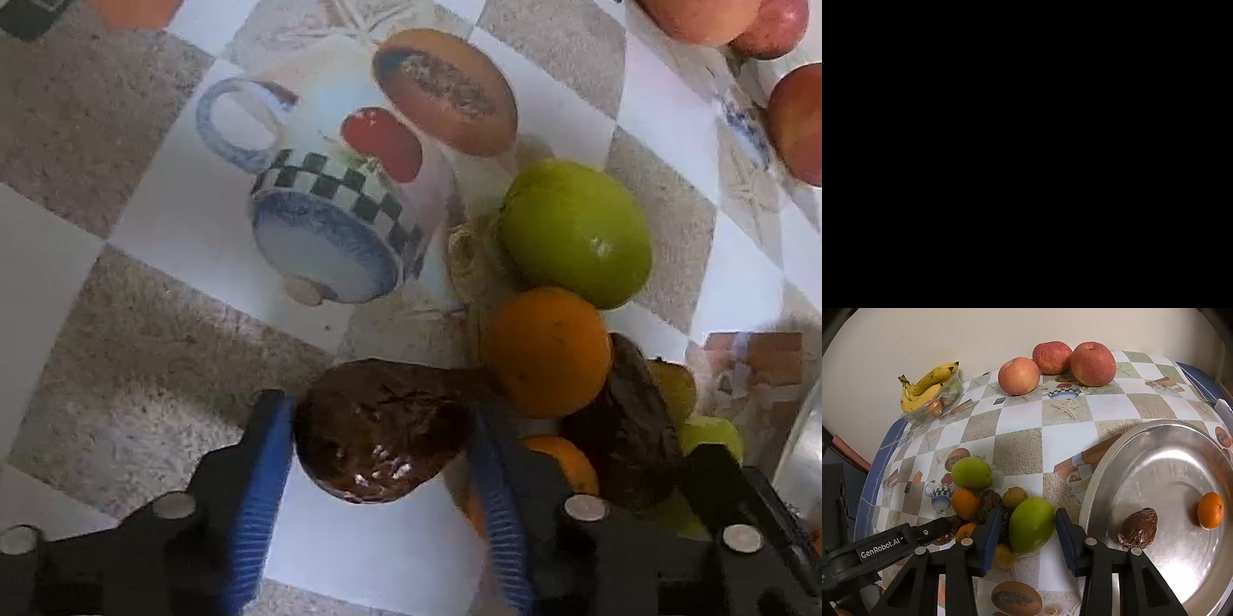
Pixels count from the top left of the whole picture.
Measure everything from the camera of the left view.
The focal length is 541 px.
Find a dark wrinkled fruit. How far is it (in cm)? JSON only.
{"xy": [381, 437], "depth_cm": 11.0}
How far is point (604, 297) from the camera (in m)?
0.142
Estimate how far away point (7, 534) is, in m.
0.063
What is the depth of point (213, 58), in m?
0.139
